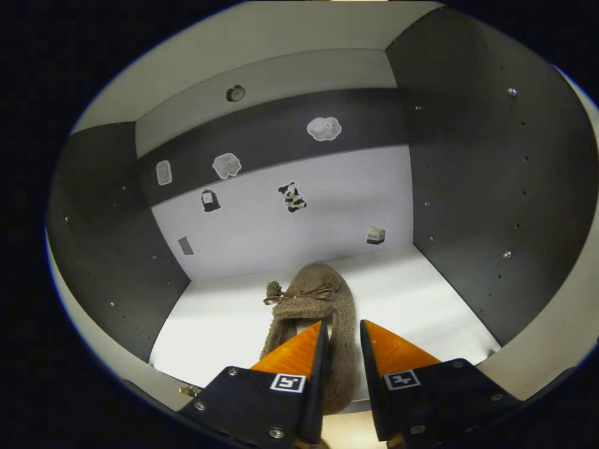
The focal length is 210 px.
Distance of the surface at column 377, row 287 from camera < 20 in? Write 1 for yes and 0 for no. -> 1
Quick one: depth of the cabinet shelf near column 424, row 299? Use a full sentence. -> The distance between the camera and the cabinet shelf near column 424, row 299 comes out to 8.9 in.
Which has more distance from the camera: the surface at column 241, row 284 or the surface at column 236, row 343? Use a full sentence. -> Ranking the surface at column 236, row 343 and the surface at column 241, row 284 by depth, the farther comes out as the surface at column 241, row 284.
Using depth, how far is the surface at column 422, row 214 from the cabinet shelf near column 424, row 299? Use a full sentence. -> The estimated distance from the cabinet shelf near column 424, row 299 to the surface at column 422, row 214 is 6.4 in.
Distance of the surface at column 228, row 269 from the lens? Use a full sentence. -> The surface at column 228, row 269 lies at roughly 16.0 in from the camera.
